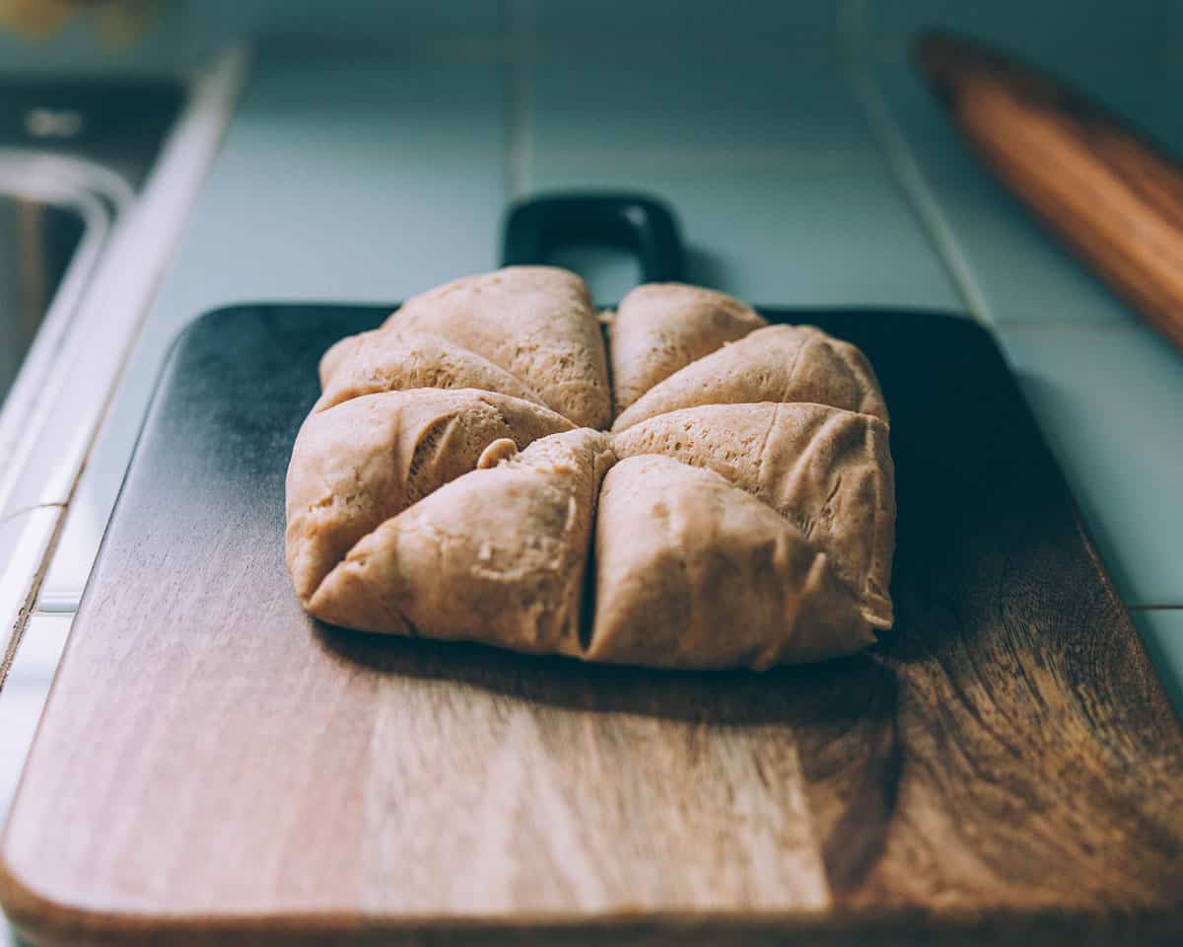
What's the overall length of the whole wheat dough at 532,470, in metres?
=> 0.177
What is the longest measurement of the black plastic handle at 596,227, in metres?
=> 0.069
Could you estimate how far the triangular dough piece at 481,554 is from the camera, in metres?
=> 0.488
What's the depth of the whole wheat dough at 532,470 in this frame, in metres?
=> 0.509
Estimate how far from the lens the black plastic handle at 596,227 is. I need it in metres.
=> 0.715
